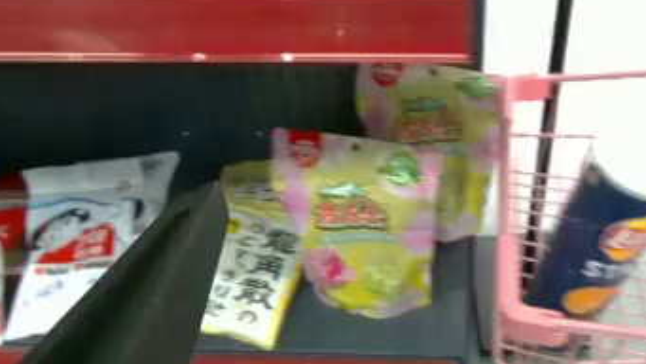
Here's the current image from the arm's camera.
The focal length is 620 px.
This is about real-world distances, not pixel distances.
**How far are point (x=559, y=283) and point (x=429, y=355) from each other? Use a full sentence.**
Measured in 3D, the distance from point (x=559, y=283) to point (x=429, y=355) is 21.9 cm.

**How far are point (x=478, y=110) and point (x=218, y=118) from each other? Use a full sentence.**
Measured in 3D, the distance from point (x=478, y=110) to point (x=218, y=118) is 34.2 cm.

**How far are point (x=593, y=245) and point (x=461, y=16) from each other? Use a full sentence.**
Measured in 3D, the distance from point (x=593, y=245) to point (x=461, y=16) is 18.9 cm.

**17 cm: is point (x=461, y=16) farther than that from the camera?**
Yes.

